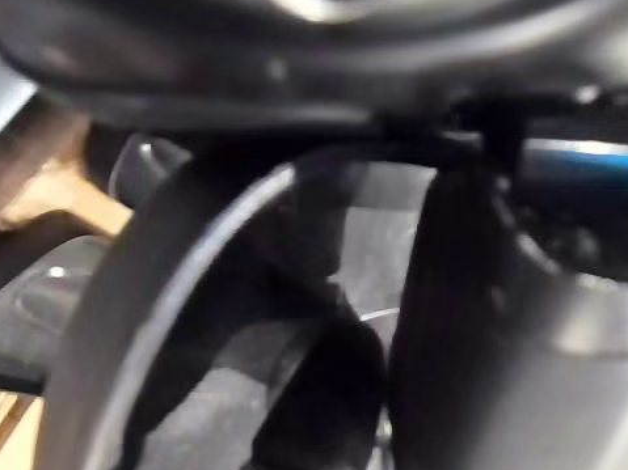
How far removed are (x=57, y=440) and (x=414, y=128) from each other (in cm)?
7.8

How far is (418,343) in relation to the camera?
0.227ft

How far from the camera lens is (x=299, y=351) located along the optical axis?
87 mm

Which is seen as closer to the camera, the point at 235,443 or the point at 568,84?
the point at 568,84

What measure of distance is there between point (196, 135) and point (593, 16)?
0.057 m

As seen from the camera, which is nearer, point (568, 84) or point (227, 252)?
point (568, 84)

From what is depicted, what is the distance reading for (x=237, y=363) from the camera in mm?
86

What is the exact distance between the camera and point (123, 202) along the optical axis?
33.0 centimetres

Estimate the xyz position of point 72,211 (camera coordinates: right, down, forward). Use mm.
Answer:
(-197, -19, 337)

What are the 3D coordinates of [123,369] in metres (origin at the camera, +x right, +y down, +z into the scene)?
(-0.029, 0.021, 0.062)

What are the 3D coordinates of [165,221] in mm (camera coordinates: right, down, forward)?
(-25, -2, 68)

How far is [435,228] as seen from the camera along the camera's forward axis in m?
0.064

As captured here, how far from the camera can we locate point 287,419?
0.079 m

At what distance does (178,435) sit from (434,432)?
0.164 feet

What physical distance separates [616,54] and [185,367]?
0.090 m

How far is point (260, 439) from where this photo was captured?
3.00 inches

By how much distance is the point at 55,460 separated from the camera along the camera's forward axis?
68mm

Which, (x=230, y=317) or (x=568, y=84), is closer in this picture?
(x=568, y=84)

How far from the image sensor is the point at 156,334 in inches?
2.46

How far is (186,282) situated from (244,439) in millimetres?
44
